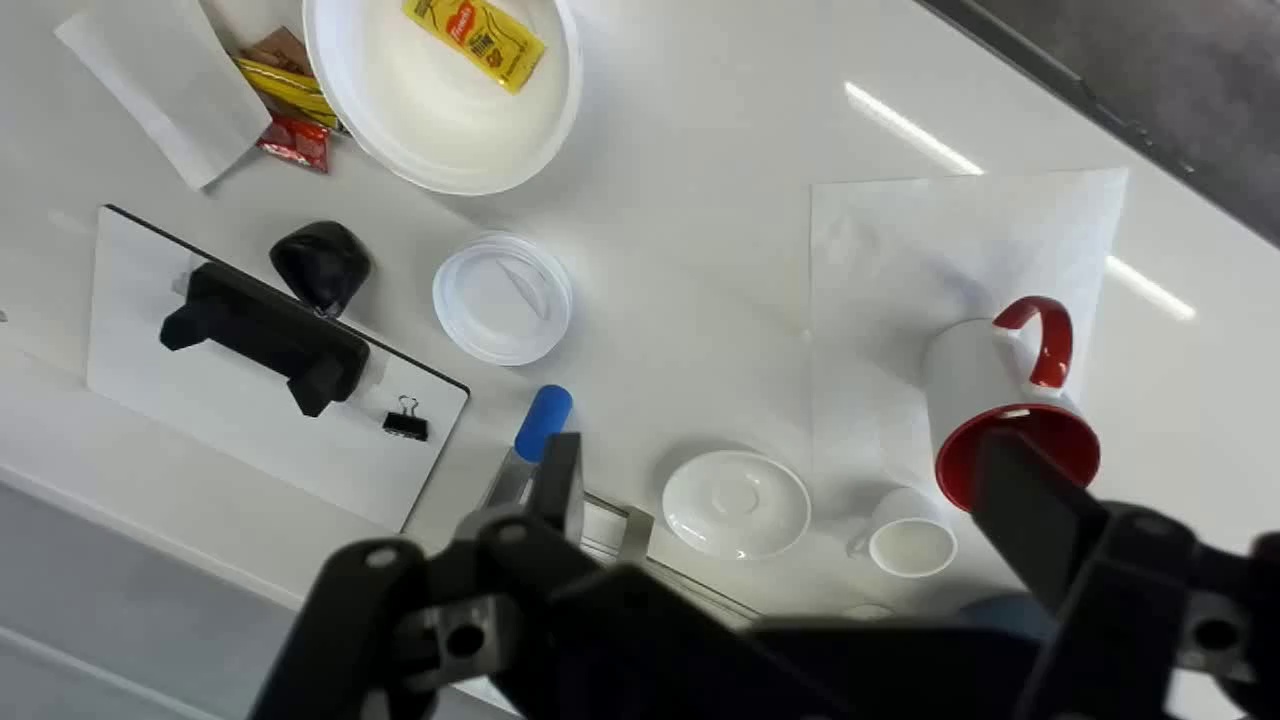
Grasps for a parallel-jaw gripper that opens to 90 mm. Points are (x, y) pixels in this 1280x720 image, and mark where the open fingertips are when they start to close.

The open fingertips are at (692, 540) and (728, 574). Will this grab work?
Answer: No

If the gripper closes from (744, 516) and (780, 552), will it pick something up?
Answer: Yes

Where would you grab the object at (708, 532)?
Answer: [[718, 564], [725, 509]]

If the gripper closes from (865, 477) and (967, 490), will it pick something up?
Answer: No

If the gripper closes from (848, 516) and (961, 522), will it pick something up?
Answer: Yes

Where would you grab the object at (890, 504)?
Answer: [[842, 530], [958, 517]]

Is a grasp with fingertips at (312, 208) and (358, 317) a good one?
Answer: Yes

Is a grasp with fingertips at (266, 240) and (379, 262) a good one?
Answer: Yes

